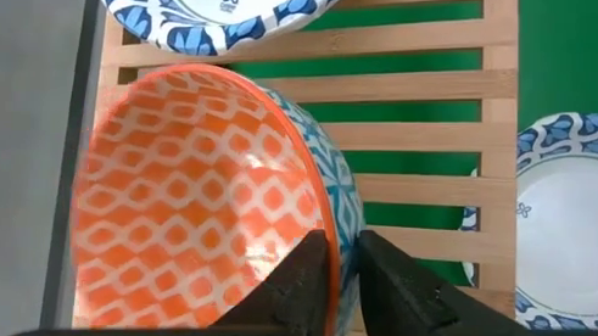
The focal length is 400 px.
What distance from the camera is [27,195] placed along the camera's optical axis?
1.58 m

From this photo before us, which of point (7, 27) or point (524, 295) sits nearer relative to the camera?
point (524, 295)

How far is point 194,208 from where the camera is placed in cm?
16.4

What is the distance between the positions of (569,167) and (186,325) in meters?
0.33

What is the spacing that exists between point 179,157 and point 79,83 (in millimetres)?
1666

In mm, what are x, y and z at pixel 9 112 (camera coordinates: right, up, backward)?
(-1207, 230, -1656)

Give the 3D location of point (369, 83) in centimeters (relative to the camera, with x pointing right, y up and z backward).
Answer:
(3.8, 4.5, -21.2)

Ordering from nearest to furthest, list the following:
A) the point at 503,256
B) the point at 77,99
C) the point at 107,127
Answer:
1. the point at 107,127
2. the point at 503,256
3. the point at 77,99

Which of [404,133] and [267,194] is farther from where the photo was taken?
[404,133]

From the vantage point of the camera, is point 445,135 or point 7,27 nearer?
point 445,135

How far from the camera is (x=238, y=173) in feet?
0.52

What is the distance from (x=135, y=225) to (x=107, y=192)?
0.055 ft

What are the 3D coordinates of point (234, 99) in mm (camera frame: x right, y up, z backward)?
(-22, 23, -133)

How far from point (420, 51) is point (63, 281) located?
1665mm

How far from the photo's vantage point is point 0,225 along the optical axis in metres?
1.60

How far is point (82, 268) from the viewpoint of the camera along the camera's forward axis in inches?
5.79

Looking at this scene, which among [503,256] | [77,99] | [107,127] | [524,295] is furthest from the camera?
[77,99]

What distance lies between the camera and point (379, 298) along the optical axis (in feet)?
0.27

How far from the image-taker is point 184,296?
0.16m

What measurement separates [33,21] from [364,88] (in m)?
1.95

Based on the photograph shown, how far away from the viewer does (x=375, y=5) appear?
8.53 inches

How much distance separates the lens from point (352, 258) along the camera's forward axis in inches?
3.98

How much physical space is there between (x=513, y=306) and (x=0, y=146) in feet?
6.53
